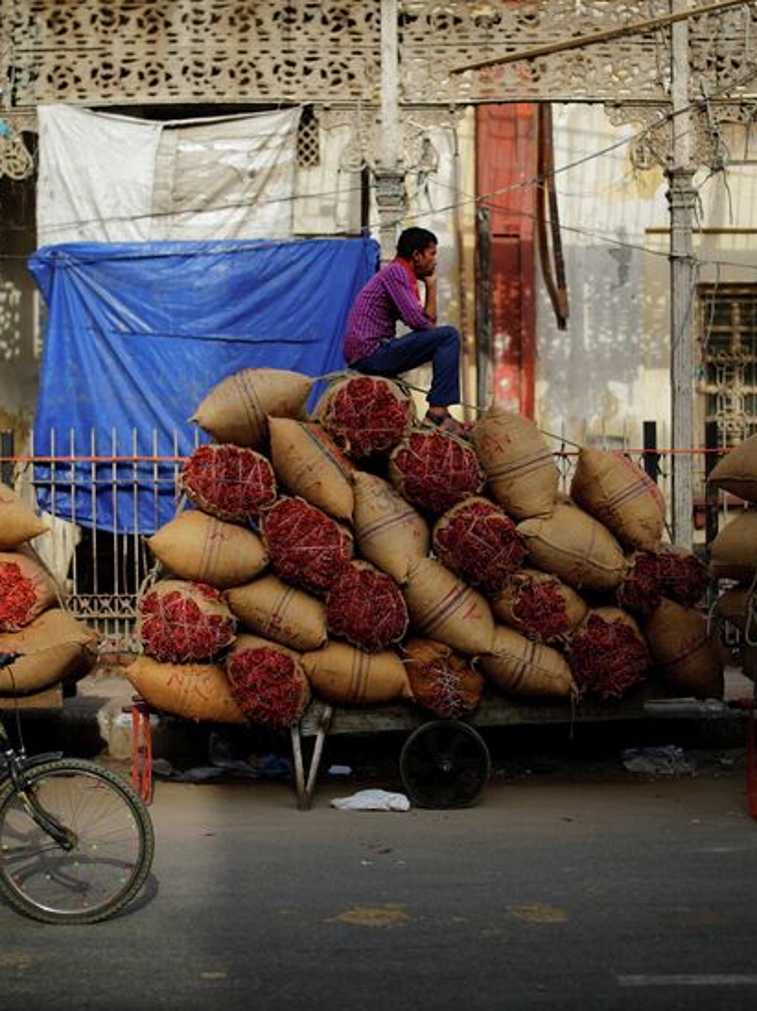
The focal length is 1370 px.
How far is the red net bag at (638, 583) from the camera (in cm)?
732.8
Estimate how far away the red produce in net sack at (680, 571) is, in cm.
743.0
